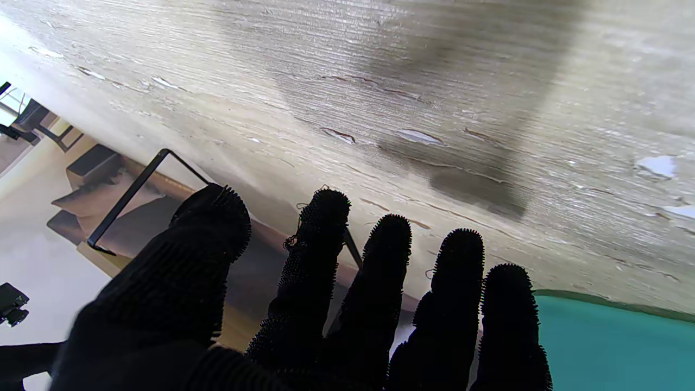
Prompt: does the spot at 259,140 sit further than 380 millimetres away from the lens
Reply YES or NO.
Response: NO

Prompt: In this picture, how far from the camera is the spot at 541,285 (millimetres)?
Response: 185 millimetres

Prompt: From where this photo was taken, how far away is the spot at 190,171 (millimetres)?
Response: 473 millimetres

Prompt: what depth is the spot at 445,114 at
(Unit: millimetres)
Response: 102 millimetres

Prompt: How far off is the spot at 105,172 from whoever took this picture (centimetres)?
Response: 69.6 centimetres

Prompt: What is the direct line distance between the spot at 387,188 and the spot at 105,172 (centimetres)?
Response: 78.4 centimetres

